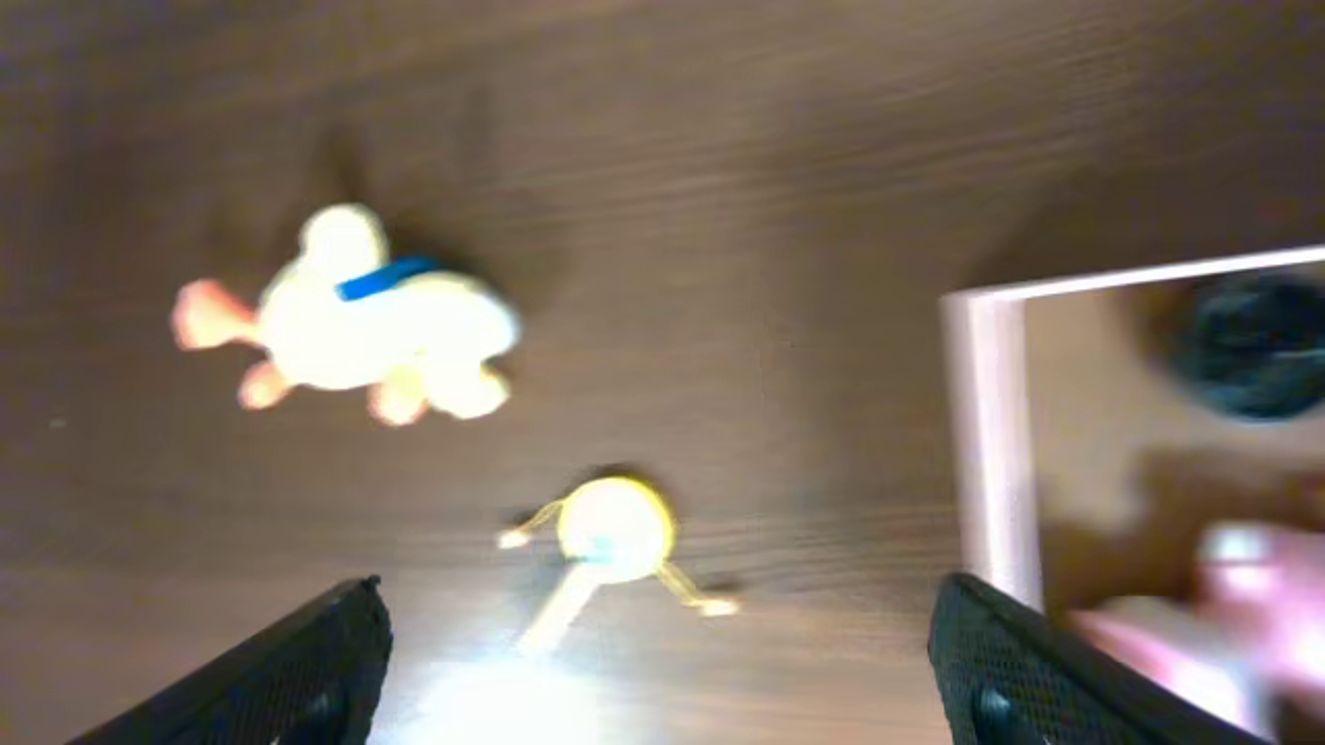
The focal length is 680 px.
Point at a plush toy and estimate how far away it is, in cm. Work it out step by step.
Position in the image: (375, 321)
Edge pixels: (181, 292), (519, 332)
Span in the image = √((519 − 181)² + (332 − 292)²) = 340 px
True span ≈ 15.9 cm
Distance from the camera = focal length × true span / span in the image = 680 × 15.9 / 340 = 31.8 cm
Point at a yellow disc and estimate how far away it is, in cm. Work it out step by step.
Position in the image: (613, 526)
Edge pixels: (571, 493), (663, 561)
Span in the image = √((663 − 571)² + (561 − 493)²) = 114 px
True span ≈ 5.5 cm
Distance from the camera = focal length × true span / span in the image = 680 × 5.5 / 114 = 32.8 cm
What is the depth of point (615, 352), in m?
0.32
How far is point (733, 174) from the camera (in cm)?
29.6
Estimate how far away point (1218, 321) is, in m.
0.23
